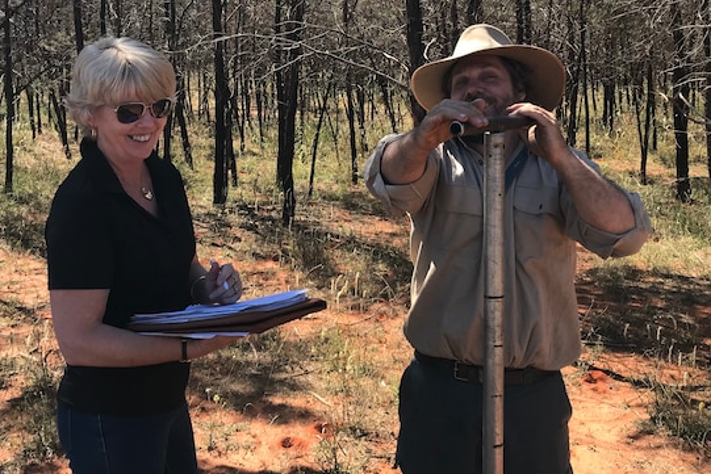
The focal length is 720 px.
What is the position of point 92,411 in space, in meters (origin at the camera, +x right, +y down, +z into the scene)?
(-0.57, 0.38, 1.53)

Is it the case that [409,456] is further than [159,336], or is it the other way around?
[409,456]

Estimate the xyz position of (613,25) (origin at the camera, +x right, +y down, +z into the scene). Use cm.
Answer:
(221, -182, 620)

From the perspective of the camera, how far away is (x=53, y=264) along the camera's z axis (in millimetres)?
1439

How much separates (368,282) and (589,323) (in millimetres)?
2124

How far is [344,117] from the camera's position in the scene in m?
24.3

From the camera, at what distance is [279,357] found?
5.00m

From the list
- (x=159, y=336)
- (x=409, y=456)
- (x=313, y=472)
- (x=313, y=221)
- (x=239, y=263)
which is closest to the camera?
(x=159, y=336)

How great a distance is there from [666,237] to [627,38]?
2538 millimetres

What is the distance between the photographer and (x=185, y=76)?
1284 cm

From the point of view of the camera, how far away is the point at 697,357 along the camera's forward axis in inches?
204

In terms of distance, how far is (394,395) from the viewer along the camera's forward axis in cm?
439

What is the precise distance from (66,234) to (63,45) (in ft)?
48.7

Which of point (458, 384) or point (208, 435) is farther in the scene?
point (208, 435)

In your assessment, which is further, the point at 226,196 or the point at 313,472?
the point at 226,196

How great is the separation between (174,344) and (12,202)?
10.1 meters

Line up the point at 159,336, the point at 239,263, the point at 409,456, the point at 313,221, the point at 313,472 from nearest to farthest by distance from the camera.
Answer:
the point at 159,336 < the point at 409,456 < the point at 313,472 < the point at 239,263 < the point at 313,221

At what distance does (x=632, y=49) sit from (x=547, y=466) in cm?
450

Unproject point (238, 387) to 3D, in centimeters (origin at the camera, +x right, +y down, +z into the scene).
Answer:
(-74, 95, 451)

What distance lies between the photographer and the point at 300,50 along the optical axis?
346 inches

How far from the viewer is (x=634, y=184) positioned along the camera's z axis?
13.0 metres

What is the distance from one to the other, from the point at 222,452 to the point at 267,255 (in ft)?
14.6

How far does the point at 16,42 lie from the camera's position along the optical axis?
15.2 m
